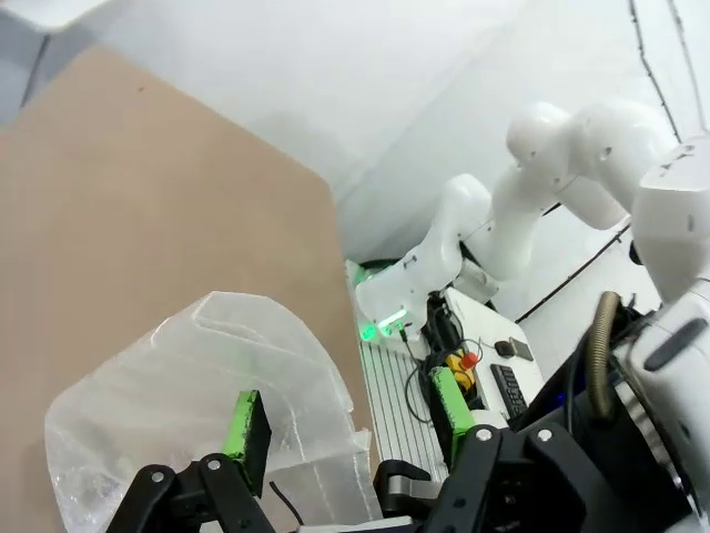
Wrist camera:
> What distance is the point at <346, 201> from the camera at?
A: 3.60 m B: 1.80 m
B
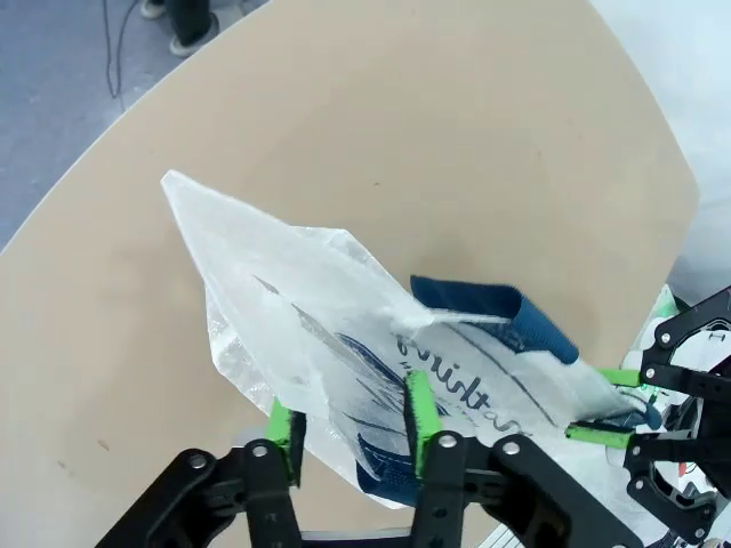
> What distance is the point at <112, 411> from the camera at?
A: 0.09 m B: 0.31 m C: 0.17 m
B
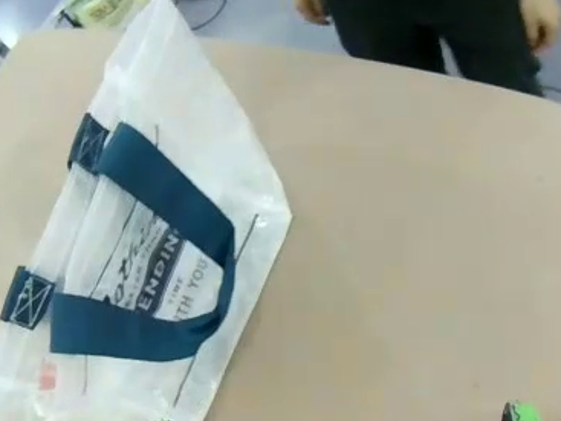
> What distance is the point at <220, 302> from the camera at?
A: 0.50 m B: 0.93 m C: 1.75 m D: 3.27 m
A
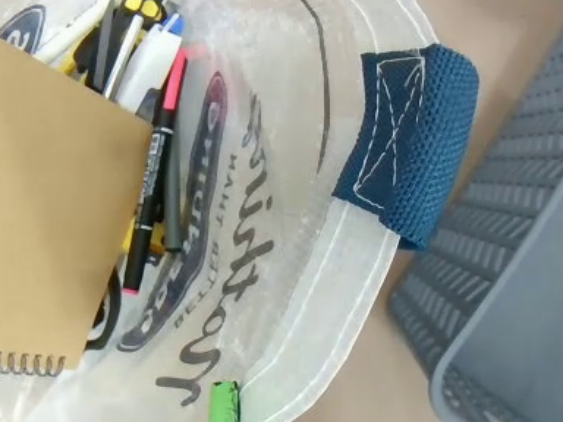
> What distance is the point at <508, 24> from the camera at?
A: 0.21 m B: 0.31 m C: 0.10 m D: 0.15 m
B
